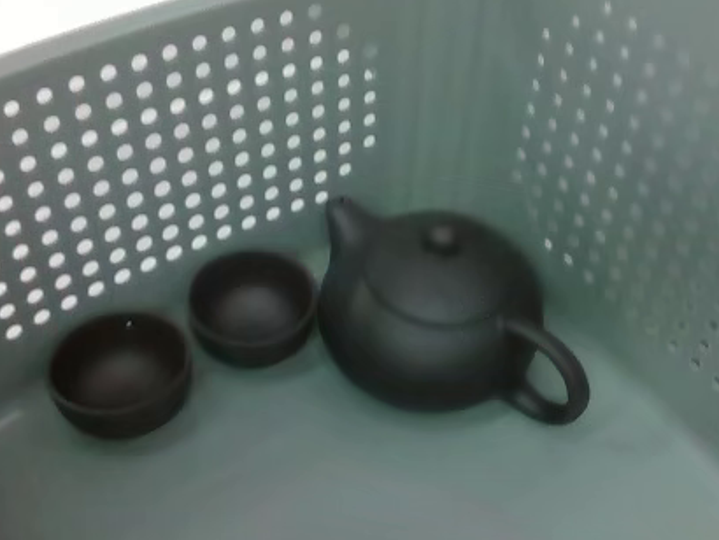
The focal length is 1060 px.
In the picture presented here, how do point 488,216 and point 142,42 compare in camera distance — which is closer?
point 142,42

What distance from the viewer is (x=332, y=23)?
36.9 centimetres

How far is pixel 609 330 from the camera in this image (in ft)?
1.329

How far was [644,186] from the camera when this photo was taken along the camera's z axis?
360 mm

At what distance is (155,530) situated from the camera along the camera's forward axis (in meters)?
0.361

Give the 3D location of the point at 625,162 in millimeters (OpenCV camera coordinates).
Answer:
(92, -37, 364)

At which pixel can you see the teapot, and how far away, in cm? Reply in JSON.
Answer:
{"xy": [435, 314], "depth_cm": 37.1}

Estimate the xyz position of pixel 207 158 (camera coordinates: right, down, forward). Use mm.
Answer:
(-53, -39, 377)

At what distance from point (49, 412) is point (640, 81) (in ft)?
0.778

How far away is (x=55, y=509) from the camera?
14.41 inches

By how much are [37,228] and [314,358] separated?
11.4cm

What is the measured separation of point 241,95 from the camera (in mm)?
369

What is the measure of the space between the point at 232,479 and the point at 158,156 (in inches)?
4.50

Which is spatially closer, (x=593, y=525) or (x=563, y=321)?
(x=593, y=525)

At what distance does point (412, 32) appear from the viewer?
0.389 m

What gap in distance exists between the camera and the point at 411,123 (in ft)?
1.362

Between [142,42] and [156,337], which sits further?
[156,337]

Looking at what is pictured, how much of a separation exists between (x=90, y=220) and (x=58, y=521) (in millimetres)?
101
